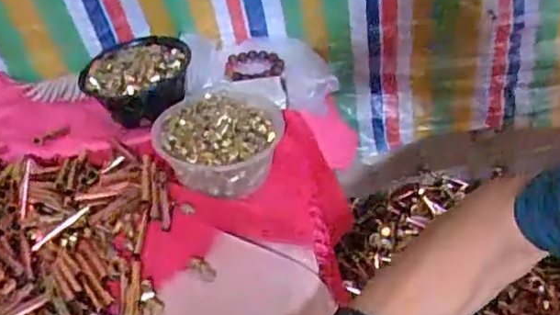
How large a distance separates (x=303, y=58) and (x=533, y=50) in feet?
1.469

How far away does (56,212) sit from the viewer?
0.736 m

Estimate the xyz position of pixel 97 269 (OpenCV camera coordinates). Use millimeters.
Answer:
(-203, 125, 689)

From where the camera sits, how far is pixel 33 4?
36.28 inches

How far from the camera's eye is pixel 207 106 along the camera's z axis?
78.9 cm

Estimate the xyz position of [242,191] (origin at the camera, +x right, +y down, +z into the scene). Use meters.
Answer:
(-0.046, 0.042, 0.755)

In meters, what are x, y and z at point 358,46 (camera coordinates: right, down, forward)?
(0.140, -0.197, 1.049)

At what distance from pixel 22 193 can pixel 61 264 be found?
4.30 inches

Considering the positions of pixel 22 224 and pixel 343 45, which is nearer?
pixel 22 224

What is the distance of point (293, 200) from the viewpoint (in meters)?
0.769

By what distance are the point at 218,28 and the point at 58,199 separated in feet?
1.289

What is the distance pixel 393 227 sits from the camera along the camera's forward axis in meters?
1.144

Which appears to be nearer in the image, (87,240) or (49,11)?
(87,240)

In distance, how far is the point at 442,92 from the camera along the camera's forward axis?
3.688 feet

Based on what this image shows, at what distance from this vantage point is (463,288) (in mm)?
427

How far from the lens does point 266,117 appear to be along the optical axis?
79.2 cm

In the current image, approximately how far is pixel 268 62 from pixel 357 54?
0.620 ft

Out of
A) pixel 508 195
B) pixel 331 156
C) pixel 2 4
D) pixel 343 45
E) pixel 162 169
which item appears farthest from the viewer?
pixel 331 156

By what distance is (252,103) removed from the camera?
2.723ft

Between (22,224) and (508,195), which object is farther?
(22,224)

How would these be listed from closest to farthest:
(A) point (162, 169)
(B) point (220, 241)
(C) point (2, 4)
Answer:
(B) point (220, 241) → (A) point (162, 169) → (C) point (2, 4)

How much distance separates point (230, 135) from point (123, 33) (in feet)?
1.180

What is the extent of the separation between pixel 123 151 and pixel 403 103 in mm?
541
